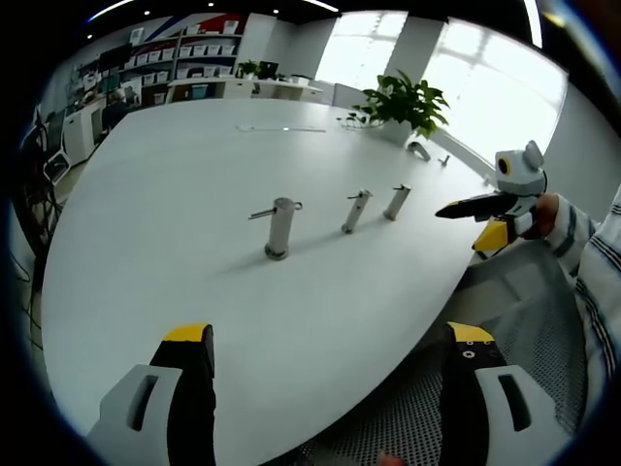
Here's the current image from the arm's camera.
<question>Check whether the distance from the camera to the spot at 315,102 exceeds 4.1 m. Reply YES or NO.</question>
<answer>NO.</answer>
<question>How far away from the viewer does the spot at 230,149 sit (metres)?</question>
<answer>0.365 m.</answer>
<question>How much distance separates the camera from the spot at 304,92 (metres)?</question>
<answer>2.662 m.</answer>
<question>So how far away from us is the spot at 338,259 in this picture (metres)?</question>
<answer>0.236 m.</answer>
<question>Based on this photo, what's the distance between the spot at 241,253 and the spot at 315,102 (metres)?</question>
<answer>3.530 m.</answer>
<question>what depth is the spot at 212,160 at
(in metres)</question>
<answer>0.316 m.</answer>
